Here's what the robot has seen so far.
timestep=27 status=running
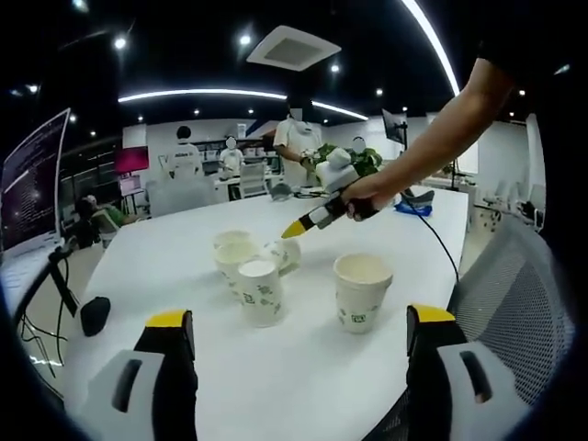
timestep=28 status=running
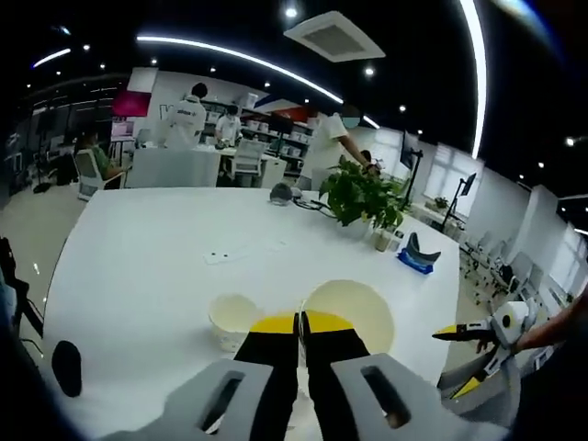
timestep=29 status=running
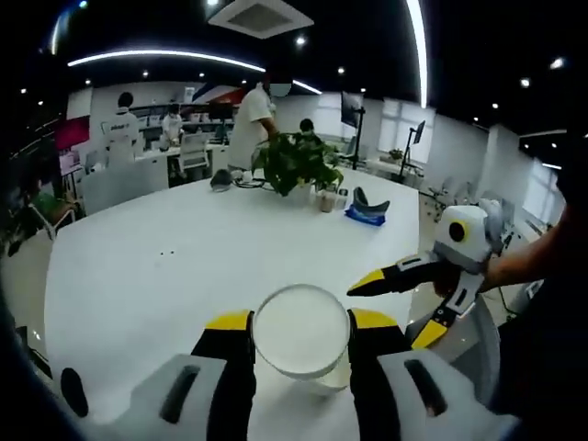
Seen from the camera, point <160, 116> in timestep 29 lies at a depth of 3393mm.
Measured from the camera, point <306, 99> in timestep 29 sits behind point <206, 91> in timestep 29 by 1106mm.
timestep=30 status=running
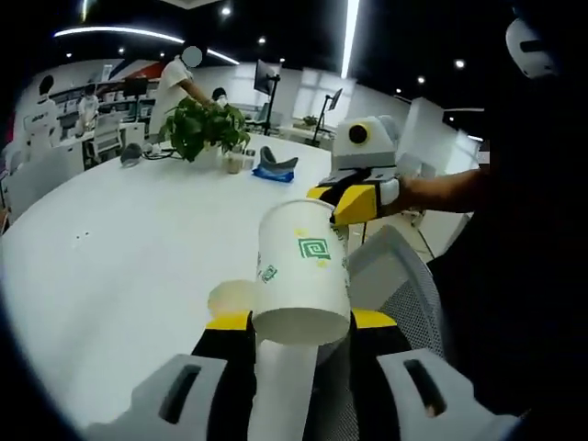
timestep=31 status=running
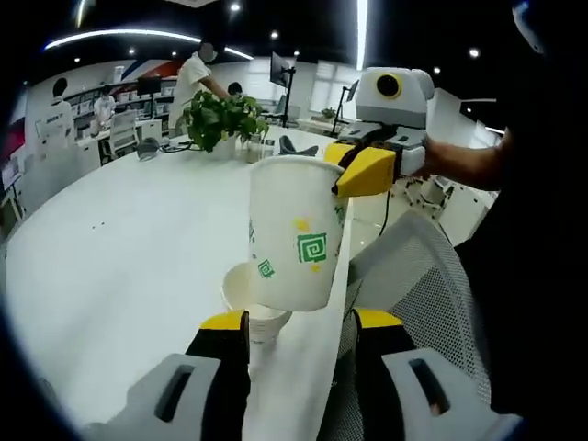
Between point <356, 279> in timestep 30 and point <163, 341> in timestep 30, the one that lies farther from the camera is point <356, 279> in timestep 30.
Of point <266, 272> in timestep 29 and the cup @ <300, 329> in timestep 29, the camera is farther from point <266, 272> in timestep 29.
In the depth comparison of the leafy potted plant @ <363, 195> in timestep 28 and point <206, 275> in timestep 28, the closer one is point <206, 275> in timestep 28.
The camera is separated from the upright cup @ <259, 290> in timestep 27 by 231mm.
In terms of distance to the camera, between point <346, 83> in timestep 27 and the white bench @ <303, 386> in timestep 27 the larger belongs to point <346, 83> in timestep 27.
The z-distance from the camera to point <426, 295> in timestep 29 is 1493mm.
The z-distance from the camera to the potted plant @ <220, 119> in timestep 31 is 618mm.
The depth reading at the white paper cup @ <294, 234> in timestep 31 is 101mm.
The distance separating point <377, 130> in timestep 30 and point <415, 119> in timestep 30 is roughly 5167mm.
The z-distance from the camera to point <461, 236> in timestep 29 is 157mm.
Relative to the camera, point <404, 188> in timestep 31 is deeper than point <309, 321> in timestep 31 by 2865mm.
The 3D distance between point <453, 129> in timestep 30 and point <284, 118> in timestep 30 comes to 4805mm.
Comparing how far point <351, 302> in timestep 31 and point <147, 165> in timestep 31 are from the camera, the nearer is point <351, 302> in timestep 31.
